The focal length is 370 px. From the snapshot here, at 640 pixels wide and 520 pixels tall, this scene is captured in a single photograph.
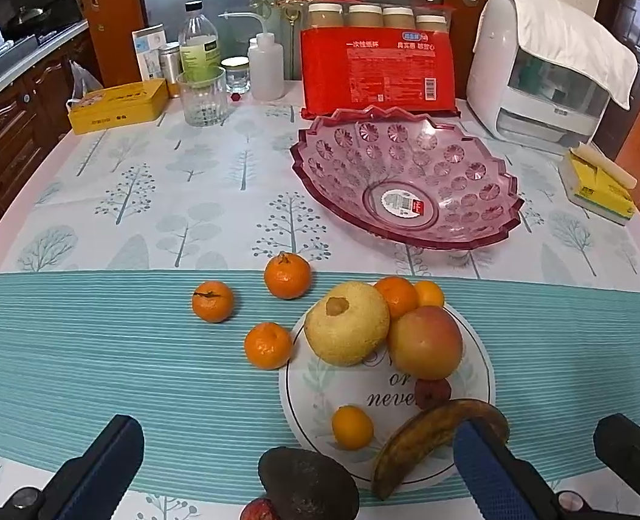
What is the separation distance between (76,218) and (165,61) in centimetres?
37.8

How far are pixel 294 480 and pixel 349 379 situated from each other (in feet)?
0.379

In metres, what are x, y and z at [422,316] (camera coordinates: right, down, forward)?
(0.083, 0.044, 0.292)

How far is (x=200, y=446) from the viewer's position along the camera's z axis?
268 millimetres

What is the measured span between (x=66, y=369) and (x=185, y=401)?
0.137m

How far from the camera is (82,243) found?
406 millimetres

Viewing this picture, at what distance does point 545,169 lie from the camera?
588 millimetres

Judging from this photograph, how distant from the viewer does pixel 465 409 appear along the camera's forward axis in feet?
0.868

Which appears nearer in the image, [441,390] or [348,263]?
[441,390]

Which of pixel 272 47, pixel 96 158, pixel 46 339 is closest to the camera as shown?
pixel 46 339

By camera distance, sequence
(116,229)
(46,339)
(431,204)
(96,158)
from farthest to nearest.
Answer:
(96,158)
(431,204)
(116,229)
(46,339)

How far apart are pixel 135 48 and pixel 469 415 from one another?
2.711ft

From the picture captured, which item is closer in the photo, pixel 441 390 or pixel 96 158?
pixel 441 390

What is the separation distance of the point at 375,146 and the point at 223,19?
0.397 meters

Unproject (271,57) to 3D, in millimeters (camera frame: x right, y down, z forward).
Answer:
(-78, -366, 596)

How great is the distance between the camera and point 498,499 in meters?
0.073

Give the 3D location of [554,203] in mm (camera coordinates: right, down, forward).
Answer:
(382, -104, 520)

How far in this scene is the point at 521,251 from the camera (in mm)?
441

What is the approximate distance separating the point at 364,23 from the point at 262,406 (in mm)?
584

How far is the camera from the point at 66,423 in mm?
263

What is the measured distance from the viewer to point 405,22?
546 mm

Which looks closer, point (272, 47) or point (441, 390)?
point (441, 390)

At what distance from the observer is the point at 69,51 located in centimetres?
139.0
